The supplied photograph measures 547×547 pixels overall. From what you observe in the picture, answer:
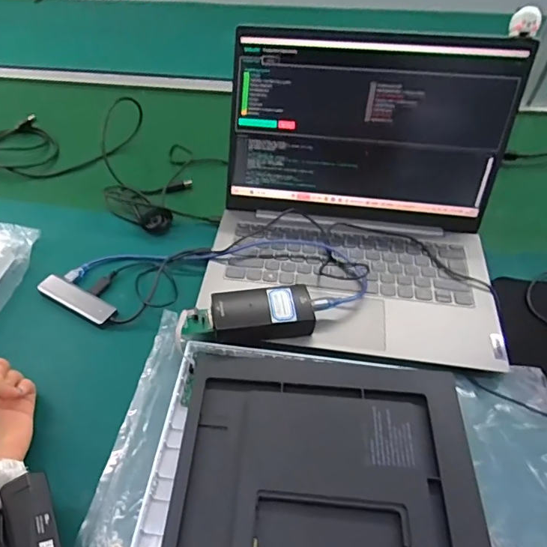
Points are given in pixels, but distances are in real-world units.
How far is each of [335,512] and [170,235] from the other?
0.400 meters

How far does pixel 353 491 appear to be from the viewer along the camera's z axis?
37.2 centimetres

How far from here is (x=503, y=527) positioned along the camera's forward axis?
1.283 ft

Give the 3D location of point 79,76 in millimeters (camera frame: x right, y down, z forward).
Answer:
(-410, -396, 998)

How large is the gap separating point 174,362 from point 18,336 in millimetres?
175

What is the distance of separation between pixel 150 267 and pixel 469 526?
1.385 feet

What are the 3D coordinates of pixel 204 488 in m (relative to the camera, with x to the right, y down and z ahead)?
(-0.059, 0.181, 0.363)

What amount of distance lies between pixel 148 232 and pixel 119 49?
0.620 meters

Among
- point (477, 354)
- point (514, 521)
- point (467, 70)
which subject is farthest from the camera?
point (467, 70)

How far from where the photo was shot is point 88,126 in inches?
32.45

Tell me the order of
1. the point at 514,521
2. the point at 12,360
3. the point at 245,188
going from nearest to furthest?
1. the point at 514,521
2. the point at 12,360
3. the point at 245,188

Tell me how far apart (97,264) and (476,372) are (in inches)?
17.50

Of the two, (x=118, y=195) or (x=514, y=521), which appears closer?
(x=514, y=521)

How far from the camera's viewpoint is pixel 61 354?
1.523 ft

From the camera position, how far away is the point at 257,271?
56.7 cm

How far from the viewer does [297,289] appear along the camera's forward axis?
0.508m

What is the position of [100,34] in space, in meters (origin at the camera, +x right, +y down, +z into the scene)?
(-0.399, -0.522, 1.107)

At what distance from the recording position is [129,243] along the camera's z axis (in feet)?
2.023

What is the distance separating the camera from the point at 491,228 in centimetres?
68.1

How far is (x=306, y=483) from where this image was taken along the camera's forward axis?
375 millimetres

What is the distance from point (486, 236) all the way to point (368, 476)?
415 mm

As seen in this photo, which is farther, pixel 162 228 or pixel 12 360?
pixel 162 228

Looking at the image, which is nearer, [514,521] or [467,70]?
[514,521]
